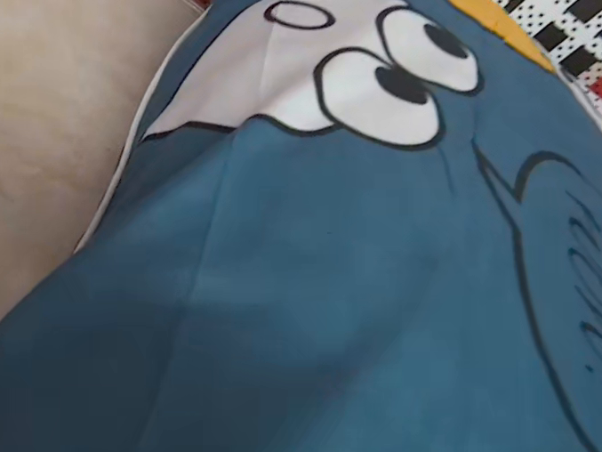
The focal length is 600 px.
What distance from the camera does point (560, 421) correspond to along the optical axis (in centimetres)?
23.3

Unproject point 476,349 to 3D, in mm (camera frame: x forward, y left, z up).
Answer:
(224, -54, -37)

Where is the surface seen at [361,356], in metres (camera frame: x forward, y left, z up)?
(0.196, -0.015, -0.037)

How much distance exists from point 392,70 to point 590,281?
0.385 ft

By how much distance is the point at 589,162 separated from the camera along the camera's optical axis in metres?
0.37

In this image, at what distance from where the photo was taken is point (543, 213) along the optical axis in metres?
0.29

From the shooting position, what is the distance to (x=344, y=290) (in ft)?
0.67

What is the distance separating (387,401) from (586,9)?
1.420 ft

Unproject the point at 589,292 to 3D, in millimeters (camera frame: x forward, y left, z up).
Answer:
(289, -113, -24)

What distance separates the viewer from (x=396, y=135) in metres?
0.26

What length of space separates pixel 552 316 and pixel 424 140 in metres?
0.08

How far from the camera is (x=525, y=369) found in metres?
0.23

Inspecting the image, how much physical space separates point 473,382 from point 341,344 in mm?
48

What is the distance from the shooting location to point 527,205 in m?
0.29

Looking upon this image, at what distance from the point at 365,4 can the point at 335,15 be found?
0.086ft

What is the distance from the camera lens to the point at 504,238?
26.6 centimetres

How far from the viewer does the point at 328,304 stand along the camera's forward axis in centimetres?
19.9
